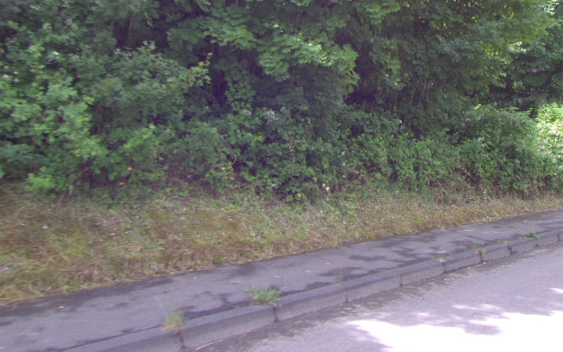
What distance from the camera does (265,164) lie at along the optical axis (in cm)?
848

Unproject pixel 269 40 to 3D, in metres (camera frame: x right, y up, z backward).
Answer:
(-0.19, 2.03, -8.01)

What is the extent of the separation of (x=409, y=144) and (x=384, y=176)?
1.36 m

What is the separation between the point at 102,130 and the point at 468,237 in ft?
19.1

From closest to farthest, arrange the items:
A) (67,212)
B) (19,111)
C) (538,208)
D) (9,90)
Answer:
(19,111) → (9,90) → (67,212) → (538,208)

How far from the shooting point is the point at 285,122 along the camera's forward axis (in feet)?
26.6

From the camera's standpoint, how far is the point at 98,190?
6.20 metres

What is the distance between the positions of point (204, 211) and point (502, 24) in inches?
316

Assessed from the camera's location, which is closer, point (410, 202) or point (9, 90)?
point (9, 90)

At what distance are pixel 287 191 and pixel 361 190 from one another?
5.92 ft

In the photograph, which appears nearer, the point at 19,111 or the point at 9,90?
the point at 19,111

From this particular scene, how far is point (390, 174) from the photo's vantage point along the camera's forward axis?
36.2 feet

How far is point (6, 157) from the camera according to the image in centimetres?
548

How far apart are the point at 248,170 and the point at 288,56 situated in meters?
1.97

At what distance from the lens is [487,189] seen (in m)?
12.0

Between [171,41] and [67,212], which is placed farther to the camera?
[171,41]

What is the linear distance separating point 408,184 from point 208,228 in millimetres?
5310

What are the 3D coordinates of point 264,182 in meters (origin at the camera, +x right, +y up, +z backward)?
(-0.27, -0.09, -8.15)

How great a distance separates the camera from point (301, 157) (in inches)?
329

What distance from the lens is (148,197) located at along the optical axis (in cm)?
665

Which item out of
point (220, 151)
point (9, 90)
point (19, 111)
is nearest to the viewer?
point (19, 111)

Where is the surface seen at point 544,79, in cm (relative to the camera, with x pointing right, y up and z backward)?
(852, 305, -1738)

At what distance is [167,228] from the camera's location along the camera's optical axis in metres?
6.25
